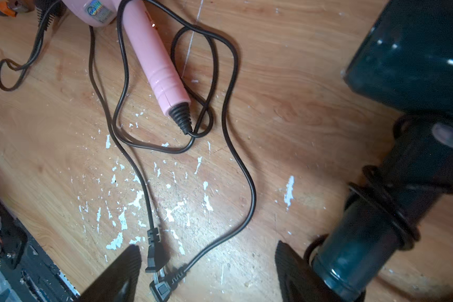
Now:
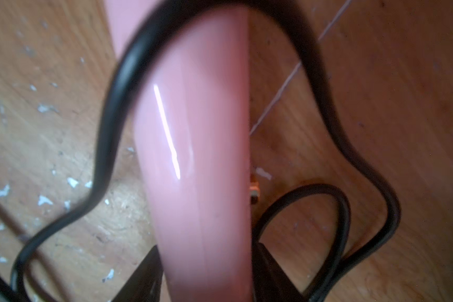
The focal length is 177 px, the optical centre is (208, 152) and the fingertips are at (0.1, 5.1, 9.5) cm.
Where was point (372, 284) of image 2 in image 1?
[281, 112]
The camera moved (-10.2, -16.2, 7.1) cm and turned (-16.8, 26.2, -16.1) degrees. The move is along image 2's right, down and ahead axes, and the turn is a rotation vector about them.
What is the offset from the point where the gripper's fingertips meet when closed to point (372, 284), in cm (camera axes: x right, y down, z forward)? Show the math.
Same point in image 1: (281, 112)
Lens distortion: small
Without the rotation = (281, 112) rotated by (16.8, -26.2, 16.1) degrees = (215, 70)
Shift in y = 70 − 284 = -214 px
Pixels from centre = 70 − 152 = -82 px
Depth = (focal length × move down − pixels from centre × move ahead) ÷ shift = (177 × (-16.2) − (-82) × 7.1) ÷ (-214) = (-2867.4 − (-582.2)) ÷ (-214) = -2285.2 ÷ (-214) = 10.7 cm
Right of the camera ≈ 9.9 cm
Down from the camera ≈ 7.4 cm
From the fingertips = (right, down, depth) − fingertips = (9.9, 7.4, 10.7) − (0.1, 5.1, 9.5) = (9.8, 2.3, 1.2) cm
Would the fingertips close on that exact spot? no
